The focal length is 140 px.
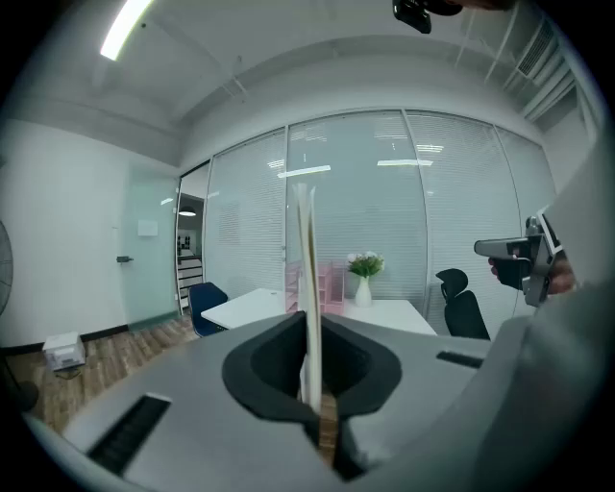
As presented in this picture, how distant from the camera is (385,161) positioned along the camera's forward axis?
0.98m

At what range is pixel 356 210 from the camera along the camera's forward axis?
1040mm

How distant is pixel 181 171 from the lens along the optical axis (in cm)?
188.5

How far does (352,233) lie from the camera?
1.04 m

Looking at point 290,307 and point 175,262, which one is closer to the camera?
point 290,307

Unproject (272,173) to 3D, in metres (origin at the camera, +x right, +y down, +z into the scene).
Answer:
(-0.345, -0.683, 1.290)

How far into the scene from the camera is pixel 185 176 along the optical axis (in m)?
1.93

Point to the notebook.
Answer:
(307, 251)

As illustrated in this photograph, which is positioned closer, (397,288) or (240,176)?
(397,288)

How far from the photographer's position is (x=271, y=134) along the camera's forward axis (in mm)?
1340

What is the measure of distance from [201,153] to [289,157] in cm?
167.6

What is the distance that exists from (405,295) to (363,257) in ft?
1.50

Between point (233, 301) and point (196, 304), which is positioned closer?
point (233, 301)

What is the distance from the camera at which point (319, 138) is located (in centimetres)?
115.8

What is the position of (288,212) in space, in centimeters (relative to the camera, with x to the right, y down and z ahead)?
(-16.7, -26.9, 120.6)

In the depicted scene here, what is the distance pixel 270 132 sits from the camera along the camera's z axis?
4.372ft

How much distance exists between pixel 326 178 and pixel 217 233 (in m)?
1.29

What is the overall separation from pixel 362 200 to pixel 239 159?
1.44 meters
